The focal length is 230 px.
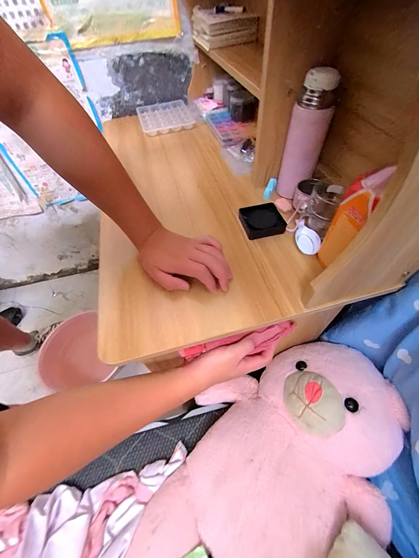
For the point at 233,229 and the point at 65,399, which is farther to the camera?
the point at 233,229

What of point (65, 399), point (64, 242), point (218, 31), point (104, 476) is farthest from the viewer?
point (64, 242)

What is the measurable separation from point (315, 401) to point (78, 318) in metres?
1.08

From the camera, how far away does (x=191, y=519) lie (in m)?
0.43

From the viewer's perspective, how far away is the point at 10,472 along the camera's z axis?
9.54 inches

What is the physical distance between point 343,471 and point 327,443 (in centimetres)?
4.8

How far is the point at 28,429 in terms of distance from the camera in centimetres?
27.3

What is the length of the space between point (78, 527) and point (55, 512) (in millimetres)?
56

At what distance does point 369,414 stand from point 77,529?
59.2 cm

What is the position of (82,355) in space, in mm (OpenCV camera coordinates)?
(-591, 357, 1092)

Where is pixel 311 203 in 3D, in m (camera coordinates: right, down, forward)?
(0.177, -0.131, 0.407)

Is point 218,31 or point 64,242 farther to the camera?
point 64,242

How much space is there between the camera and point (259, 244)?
1.490 ft

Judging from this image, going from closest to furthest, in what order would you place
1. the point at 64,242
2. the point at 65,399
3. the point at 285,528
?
the point at 65,399 < the point at 285,528 < the point at 64,242

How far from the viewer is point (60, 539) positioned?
1.439 feet

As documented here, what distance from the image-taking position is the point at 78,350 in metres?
1.09

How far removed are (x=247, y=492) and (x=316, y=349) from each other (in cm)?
30.3

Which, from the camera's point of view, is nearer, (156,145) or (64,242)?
(156,145)

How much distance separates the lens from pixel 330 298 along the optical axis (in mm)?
364

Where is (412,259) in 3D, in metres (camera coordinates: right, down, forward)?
(0.286, -0.028, 0.330)

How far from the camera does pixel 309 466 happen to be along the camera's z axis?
412 mm

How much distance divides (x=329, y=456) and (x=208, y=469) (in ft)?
0.75

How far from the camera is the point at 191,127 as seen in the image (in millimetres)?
737
